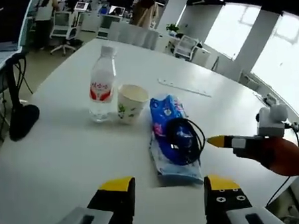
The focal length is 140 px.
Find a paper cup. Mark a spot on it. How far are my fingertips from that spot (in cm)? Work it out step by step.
Where the fingertips would meet: at (167, 170), depth: about 12.4 cm
Paper cup: at (131, 103), depth: about 28.7 cm
Forward = object depth - fingertip depth = 28.7 - 12.4 = 16.3 cm
Right of the fingertips: about -7.8 cm
Down from the fingertips: about -7.8 cm
Distance = sqrt(forward^2 + right^2 + down^2) = sqrt(16.3^2 + (-7.8)^2 + (-7.8)^2) = 19.7 cm
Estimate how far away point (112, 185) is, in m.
0.088
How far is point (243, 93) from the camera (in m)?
1.128
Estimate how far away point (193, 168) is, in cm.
29.5
